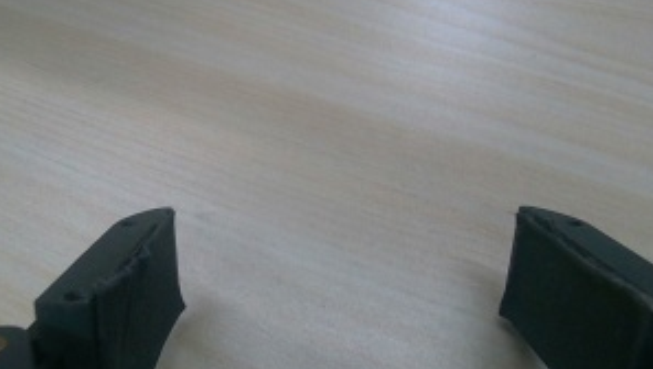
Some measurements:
**Guess how far pixel (x=225, y=9) is from the lens. (in cm)**
Approx. 16.4 cm.

**For this image, determine the depth of pixel (x=67, y=258). (in cm)**
Approx. 11.4 cm.

**What's the distance from my viewpoint to pixel (x=379, y=218) in cm?**
Approx. 12.1 cm.

**Is pixel (x=585, y=240) at less than 6 cm from the camera? (yes/no)**
No.

**Pixel (x=328, y=104) is how far from the camera in cm?**
Approx. 14.1 cm.

**Compare the depth of pixel (x=346, y=214) and pixel (x=339, y=1). Which is farther?**
Pixel (x=339, y=1).

**How far apart are pixel (x=585, y=240) and pixel (x=379, y=218) in real space, point to point in cm?**
Approx. 5.3 cm.

